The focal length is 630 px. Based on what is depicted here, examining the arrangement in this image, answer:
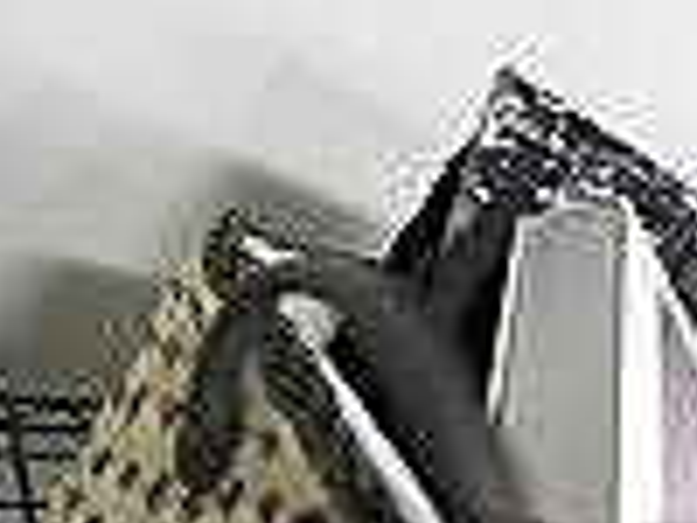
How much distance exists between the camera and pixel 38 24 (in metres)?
0.279

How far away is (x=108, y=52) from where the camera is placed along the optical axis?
30.1 cm

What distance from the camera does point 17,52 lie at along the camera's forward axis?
0.280 m

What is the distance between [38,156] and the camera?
308mm

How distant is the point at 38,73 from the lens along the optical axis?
0.948ft

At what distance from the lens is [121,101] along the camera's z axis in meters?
0.316

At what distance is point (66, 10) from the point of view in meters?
0.282

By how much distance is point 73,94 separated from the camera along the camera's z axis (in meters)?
0.302

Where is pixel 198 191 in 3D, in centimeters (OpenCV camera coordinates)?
(-8.9, -4.1, 36.4)

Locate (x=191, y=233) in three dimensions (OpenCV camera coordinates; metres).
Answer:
(-0.097, -0.017, 0.378)

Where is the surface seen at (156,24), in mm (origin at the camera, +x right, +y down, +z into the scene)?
(-96, -119, 305)

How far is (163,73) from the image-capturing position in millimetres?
319
